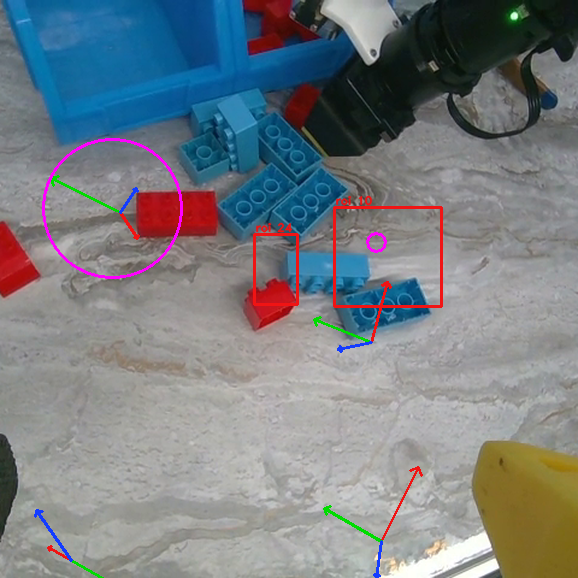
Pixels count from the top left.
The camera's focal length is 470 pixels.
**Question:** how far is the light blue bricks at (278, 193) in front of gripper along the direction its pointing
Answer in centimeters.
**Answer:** 32.6 cm.

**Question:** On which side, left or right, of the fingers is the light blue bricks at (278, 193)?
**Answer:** Right.

